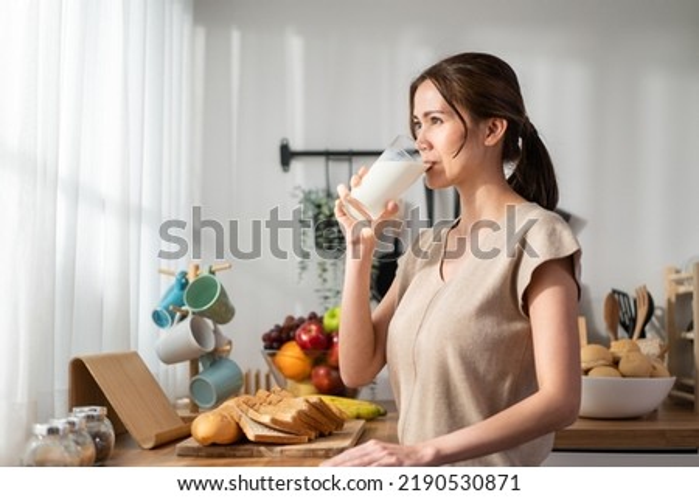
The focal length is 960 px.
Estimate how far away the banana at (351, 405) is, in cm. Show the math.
Edge pixels: (306, 395), (382, 407)
Actual size ≈ 15.6 cm
Size in pixels = √((382 − 306)² + (407 − 395)²) = 77 px
Distance = focal length × actual size ÷ size in pixels = 960 × 15.6 ÷ 77 = 194.5 cm
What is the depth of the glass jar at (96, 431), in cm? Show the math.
Edge pixels: (76, 406), (104, 462)
Actual size ≈ 8.9 cm
Size in pixels = √((104 − 76)² + (462 − 406)²) = 63 px
Distance = focal length × actual size ÷ size in pixels = 960 × 8.9 ÷ 63 = 135.6 cm
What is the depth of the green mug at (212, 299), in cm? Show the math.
Edge pixels: (185, 306), (234, 306)
Actual size ≈ 9.9 cm
Size in pixels = 234 − 185 = 49 px
Distance = focal length × actual size ÷ size in pixels = 960 × 9.9 ÷ 49 = 194.0 cm
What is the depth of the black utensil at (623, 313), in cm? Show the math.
Edge pixels: (618, 289), (629, 337)
Actual size ≈ 15.0 cm
Size in pixels = √((629 − 618)² + (337 − 289)²) = 49 px
Distance = focal length × actual size ÷ size in pixels = 960 × 15.0 ÷ 49 = 293.9 cm
